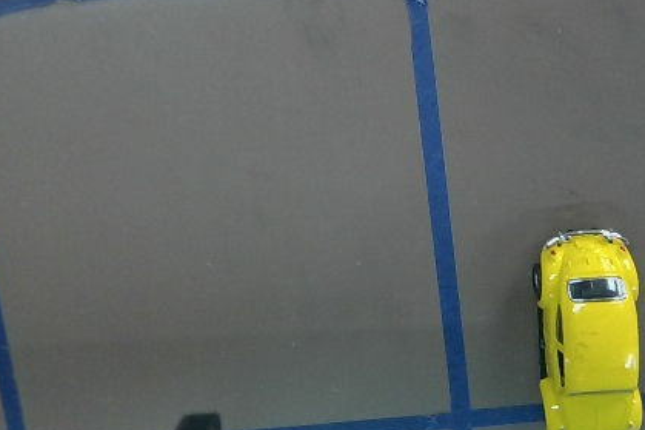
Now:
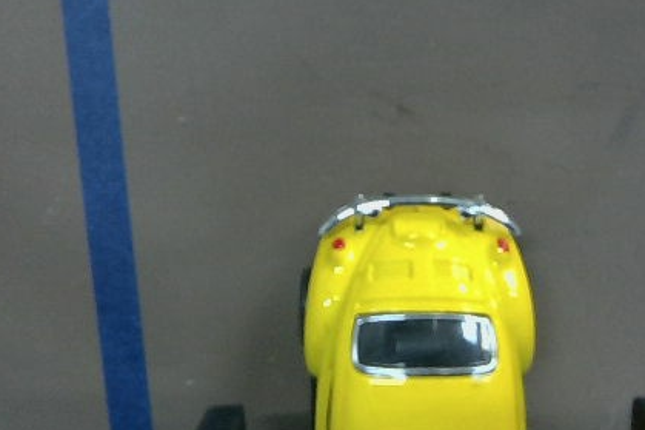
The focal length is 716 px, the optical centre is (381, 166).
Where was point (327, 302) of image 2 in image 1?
[552, 276]
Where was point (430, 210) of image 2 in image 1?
[589, 236]
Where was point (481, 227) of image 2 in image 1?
[612, 241]
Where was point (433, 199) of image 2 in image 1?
[590, 231]
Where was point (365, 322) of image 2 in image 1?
[572, 283]
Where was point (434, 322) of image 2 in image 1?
[599, 281]
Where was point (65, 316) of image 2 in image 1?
[424, 291]
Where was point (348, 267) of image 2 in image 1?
[559, 262]
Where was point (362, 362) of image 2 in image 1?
[573, 298]
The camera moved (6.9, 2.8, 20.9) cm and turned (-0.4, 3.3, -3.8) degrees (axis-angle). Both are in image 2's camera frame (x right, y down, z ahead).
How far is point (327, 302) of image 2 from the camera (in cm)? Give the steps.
Match in image 1: (552, 276)
Lens distortion: small
Without the rotation = (552, 276) rotated by (0.4, -3.3, 3.8) degrees = (501, 279)
Parallax in x = 501 − 327 = 174 px
Pixels from centre = 501 − 381 = 120 px
Depth = (focal length × move right − pixels from centre × move ahead) / parallax = (716 × 6.9 − 120 × 20.9) / 174 = (4940.4 − 2508) / 174 = 2432.4 / 174 = 14.0 cm
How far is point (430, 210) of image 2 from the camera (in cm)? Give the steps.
Match in image 1: (589, 236)
Lens distortion: small
Without the rotation = (589, 236) rotated by (0.4, -3.3, 3.8) degrees = (540, 242)
Parallax in x = 540 − 430 = 110 px
Pixels from centre = 540 − 381 = 159 px
Depth = (focal length × move right − pixels from centre × move ahead) / parallax = (716 × 6.9 − 159 × 20.9) / 110 = (4940.4 − 3323.1) / 110 = 1617.3 / 110 = 14.7 cm
